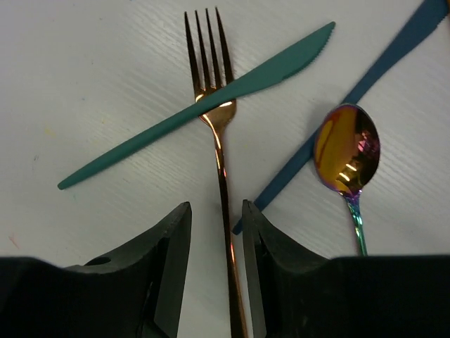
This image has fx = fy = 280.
If the blue knife seen at (394, 57) started tipping sideways toward the teal knife seen at (274, 67), which side of the blue knife seen at (394, 57), right or left as the camera sees it, would need a brace? Return JSON.

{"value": "left"}

If the teal knife seen at (274, 67) is to end up where the blue knife seen at (394, 57) is now, must it go right or left in the camera view? Return JSON.

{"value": "right"}

With pixel columns counted from the left edge, is the spoon seen at (346, 148)'s column minus the centre column positive or negative? Return JSON.

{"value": "positive"}

If the image is covered over from the top downward, is the spoon seen at (346, 148) hidden before the teal knife seen at (274, 67)? Return JSON.

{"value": "no"}

Suppose a half-photo thumbnail must include the spoon seen at (346, 148). Which half, right or left, should it show? Return JSON.

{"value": "right"}

